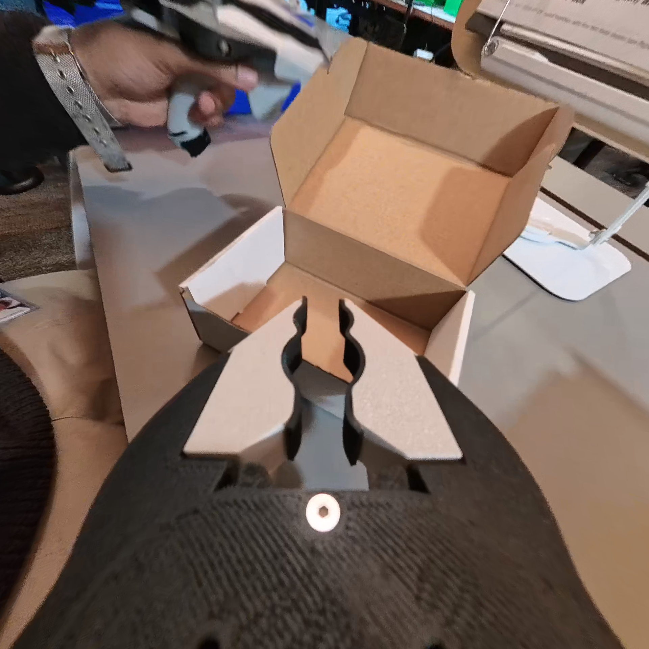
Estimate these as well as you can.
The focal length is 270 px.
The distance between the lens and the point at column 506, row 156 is 21 cm.
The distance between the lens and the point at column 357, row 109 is 23 cm.
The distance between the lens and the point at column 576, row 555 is 15 cm.
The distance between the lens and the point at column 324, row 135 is 21 cm.
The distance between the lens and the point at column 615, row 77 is 20 cm.
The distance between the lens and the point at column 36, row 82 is 19 cm.
